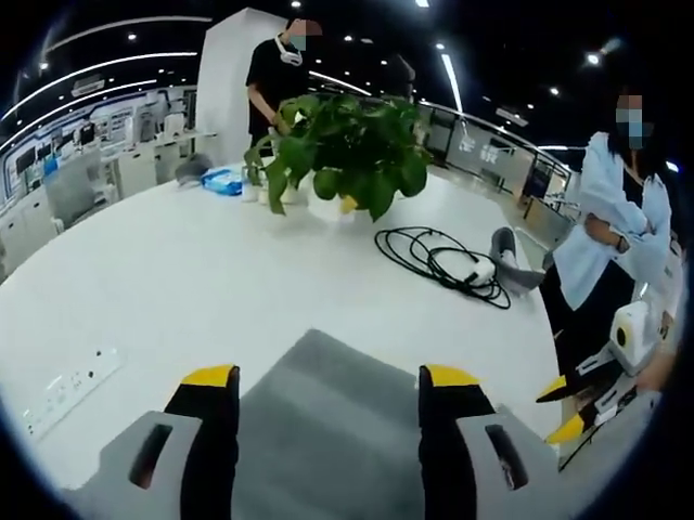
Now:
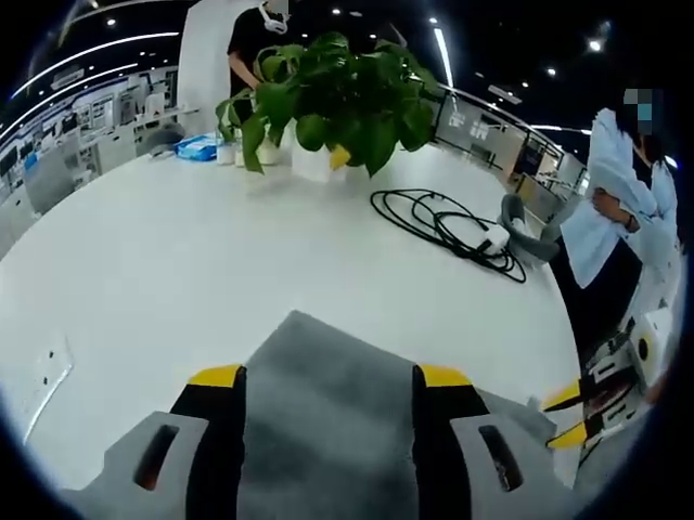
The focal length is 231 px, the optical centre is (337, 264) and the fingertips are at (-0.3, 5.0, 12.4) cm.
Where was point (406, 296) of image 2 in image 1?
[397, 319]
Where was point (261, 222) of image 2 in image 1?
[284, 257]
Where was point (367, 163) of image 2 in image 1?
[371, 210]
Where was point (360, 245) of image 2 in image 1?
[363, 279]
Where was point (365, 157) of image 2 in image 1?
[370, 206]
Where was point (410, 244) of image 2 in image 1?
[405, 278]
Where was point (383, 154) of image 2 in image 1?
[384, 203]
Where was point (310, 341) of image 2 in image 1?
[326, 354]
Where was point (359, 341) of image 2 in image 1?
[367, 356]
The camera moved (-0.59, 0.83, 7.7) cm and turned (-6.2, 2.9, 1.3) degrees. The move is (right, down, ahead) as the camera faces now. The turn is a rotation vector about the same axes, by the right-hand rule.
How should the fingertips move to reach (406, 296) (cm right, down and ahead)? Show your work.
Match in image 1: (397, 319)
Lens distortion: small
Without the rotation = (397, 319) rotated by (6.2, -2.9, -1.3) degrees = (385, 291)
Parallax in x = 385 - 406 = -21 px
Pixels from centre = 385 - 337 = 48 px
Depth = (focal length * move right - pixels from centre * move ahead) / parallax = (231 * (-0.59) - 48 * 7.7) / (-21) = (-136.29 - 369.6) / (-21) = -505.89 / (-21) = 24.1 cm
Right of the camera ~ 7.4 cm
Down from the camera ~ 3.5 cm
Offset = (right, down, depth) - fingertips = (7.4, 3.5, 24.1) - (-0.3, 5.0, 12.4) = (7.7, -1.5, 11.7) cm
Between the fingers? no
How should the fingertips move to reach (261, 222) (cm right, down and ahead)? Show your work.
Match in image 1: (284, 257)
Lens distortion: too large to triangulate
Estimated depth ~ 29.5 cm
Right of the camera ~ -10.2 cm
Down from the camera ~ -5.6 cm
Offset = (right, down, depth) - fingertips = (-10.2, -5.6, 29.5) - (-0.3, 5.0, 12.4) = (-9.9, -10.6, 17.1) cm
Between the fingers? no
